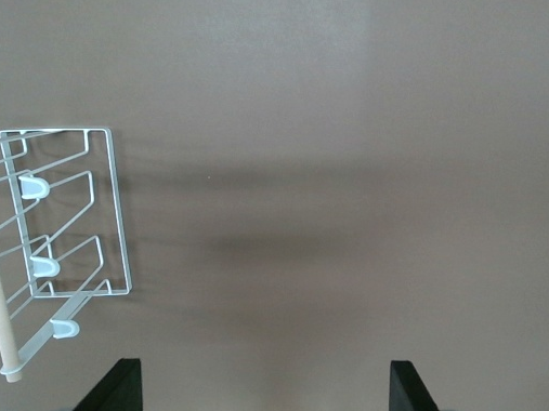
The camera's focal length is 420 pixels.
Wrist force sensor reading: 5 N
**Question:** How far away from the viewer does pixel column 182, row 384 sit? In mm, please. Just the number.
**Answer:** 641

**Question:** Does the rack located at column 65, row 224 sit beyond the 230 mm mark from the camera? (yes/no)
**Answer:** Yes.

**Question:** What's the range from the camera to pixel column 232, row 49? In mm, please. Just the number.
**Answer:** 498

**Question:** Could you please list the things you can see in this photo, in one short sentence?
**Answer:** There is a white wire rack on a plain grey-brown surface, with two black gripper fingers at the bottom edge.

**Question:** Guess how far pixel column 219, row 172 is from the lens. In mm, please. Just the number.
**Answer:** 542

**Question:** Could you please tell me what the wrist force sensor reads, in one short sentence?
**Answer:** The wrist force sensor reads 5 N.

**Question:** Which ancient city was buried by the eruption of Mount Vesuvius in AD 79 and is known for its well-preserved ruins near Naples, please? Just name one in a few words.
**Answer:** Pompeii

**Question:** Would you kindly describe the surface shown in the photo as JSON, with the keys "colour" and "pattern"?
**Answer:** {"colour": "grey-brown", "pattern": "plain"}

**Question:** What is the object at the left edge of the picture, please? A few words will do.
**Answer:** A white wire rack

